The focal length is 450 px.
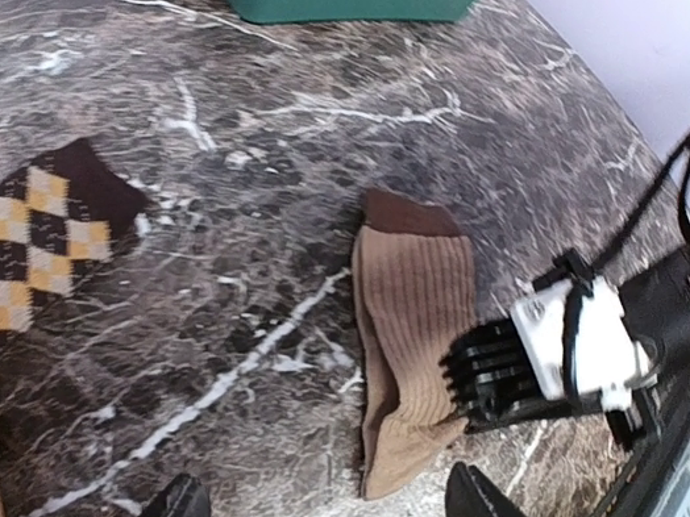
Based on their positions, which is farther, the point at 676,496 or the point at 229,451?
the point at 676,496

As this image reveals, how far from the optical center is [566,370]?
0.136m

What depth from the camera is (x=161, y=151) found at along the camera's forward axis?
25.5 cm

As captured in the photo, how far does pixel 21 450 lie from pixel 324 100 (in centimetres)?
29.9

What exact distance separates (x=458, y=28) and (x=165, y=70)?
350mm

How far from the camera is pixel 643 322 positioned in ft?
0.542

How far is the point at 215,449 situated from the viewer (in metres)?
0.196

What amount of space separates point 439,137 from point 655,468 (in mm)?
341

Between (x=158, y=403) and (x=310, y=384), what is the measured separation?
78 millimetres

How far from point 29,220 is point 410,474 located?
0.802 feet

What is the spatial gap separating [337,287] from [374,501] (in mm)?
121

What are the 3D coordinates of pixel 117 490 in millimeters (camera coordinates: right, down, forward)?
(-102, 106, 169)

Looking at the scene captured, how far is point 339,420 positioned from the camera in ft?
0.739

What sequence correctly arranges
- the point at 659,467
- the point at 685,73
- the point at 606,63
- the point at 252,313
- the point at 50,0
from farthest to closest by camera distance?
the point at 606,63
the point at 685,73
the point at 659,467
the point at 50,0
the point at 252,313

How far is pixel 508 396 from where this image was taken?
0.463 feet

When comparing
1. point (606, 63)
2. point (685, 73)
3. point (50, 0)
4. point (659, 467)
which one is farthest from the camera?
point (606, 63)

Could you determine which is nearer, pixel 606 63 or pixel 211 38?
pixel 211 38

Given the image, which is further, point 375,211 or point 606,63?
point 606,63

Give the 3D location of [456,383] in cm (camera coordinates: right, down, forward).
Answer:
(4.0, 4.4, 15.4)

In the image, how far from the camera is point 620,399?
14.7cm

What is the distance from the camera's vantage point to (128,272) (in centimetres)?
21.6

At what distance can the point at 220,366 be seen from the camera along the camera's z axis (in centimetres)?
21.5

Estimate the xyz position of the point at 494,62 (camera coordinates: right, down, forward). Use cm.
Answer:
(17.2, -22.1, 46.4)
